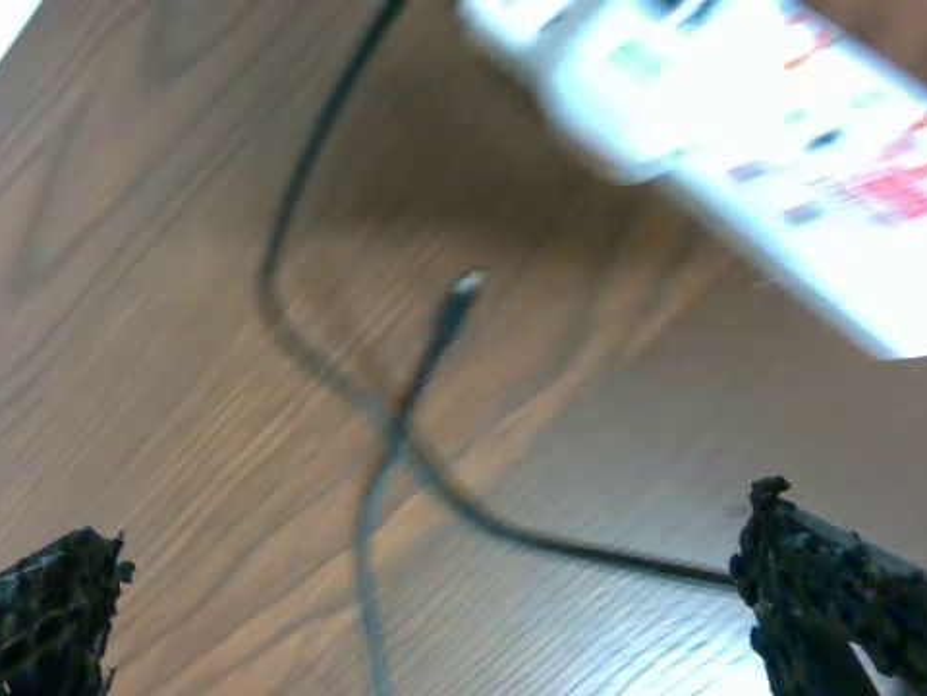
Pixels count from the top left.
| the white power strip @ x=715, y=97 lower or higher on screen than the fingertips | higher |
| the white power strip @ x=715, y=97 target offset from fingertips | 9.4cm right, then 6.1cm up, then 13.4cm forward |
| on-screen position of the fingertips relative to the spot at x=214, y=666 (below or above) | above |
